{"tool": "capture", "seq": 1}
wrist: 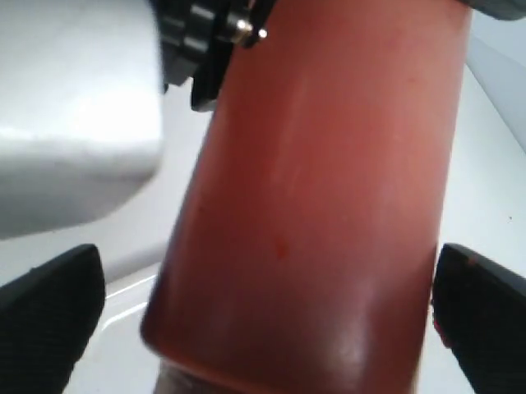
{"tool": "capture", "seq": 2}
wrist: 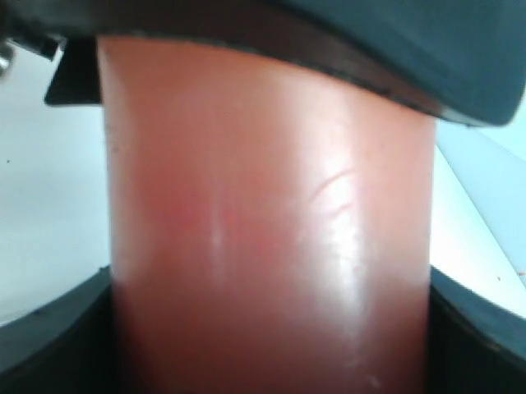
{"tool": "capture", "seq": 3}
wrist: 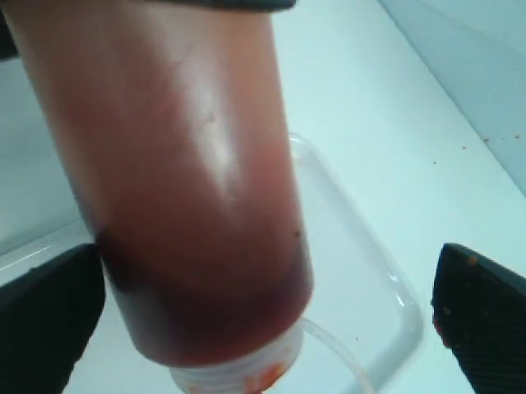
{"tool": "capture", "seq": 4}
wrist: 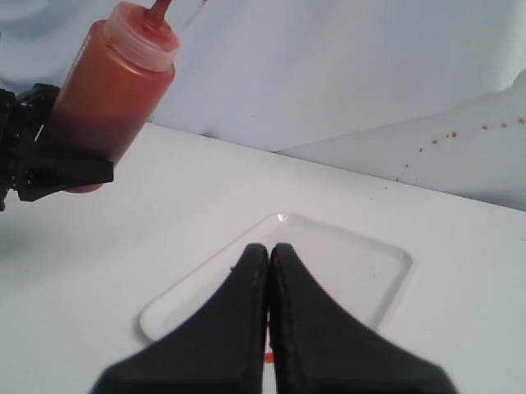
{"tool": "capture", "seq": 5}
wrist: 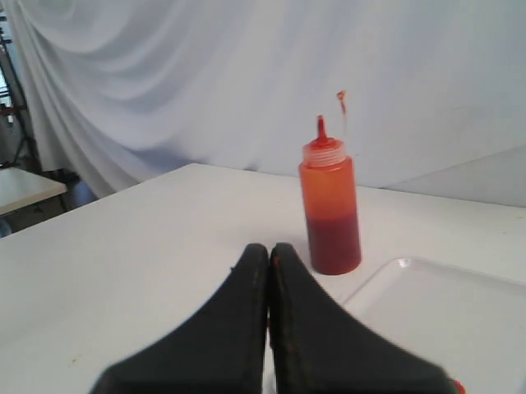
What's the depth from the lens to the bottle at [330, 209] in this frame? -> 494 millimetres
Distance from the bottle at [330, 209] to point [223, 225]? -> 294 millimetres
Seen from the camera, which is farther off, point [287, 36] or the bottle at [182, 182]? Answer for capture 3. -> point [287, 36]
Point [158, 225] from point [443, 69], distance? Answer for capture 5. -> 565 millimetres
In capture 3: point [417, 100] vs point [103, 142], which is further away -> point [417, 100]
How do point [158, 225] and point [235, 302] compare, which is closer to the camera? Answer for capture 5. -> point [235, 302]
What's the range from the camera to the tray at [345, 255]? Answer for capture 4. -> 484 millimetres
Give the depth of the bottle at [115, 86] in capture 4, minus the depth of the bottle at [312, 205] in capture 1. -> 184 millimetres
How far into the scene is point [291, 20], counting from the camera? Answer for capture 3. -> 389 millimetres
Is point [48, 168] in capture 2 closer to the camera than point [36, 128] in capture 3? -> yes
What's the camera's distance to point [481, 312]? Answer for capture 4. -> 401 millimetres
